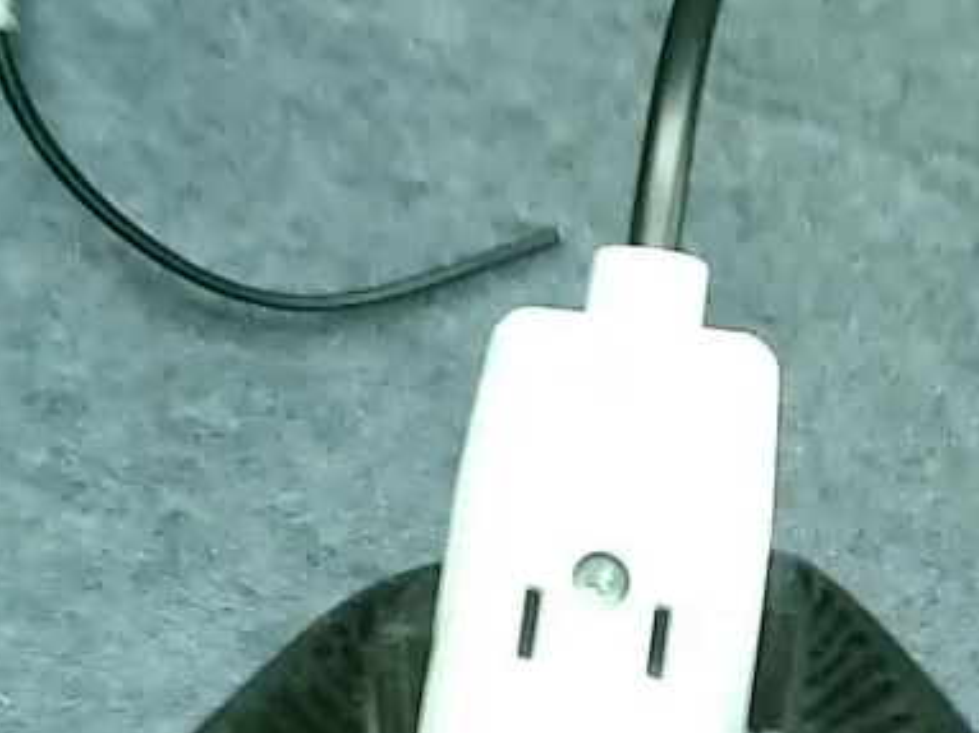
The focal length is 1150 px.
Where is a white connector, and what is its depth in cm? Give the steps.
Location: (612, 517)
Edge pixels: (454, 523), (765, 567)
Apparent size = √((765 - 454)² + (567 - 523)²) = 314 px
Actual size ≈ 3.1 cm
Depth = focal length · actual size / apparent size = 1150 · 3.1 / 314 = 11.4 cm
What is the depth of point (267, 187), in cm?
22.5
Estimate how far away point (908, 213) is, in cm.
24.9
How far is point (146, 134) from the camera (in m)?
0.22
